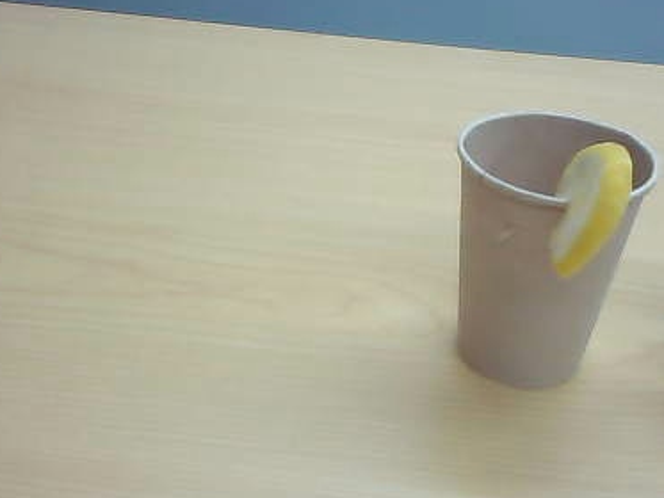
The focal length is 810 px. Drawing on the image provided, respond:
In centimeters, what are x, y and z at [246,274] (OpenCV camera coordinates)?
(-4.0, 1.2, 38.5)

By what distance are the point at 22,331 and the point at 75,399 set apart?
52mm

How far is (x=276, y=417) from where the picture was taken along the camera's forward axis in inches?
11.98

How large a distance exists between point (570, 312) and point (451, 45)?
44.0 cm

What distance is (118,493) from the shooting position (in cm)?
27.3

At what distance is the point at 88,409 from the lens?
30.7 cm

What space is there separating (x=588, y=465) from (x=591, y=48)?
470 millimetres

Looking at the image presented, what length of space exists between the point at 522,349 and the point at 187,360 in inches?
5.29

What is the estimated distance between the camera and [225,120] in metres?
0.539

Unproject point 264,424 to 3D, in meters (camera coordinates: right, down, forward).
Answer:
(-0.025, 0.065, 0.302)

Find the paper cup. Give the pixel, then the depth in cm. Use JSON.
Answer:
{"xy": [536, 253], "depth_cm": 27.4}

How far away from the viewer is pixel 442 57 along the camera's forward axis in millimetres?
661

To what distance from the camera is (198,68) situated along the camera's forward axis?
24.24 inches

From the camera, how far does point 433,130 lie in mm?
536

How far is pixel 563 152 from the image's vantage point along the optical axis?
1.057 feet

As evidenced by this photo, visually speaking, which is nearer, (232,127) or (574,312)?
(574,312)

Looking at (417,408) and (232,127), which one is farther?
(232,127)

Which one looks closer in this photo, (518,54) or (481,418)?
(481,418)
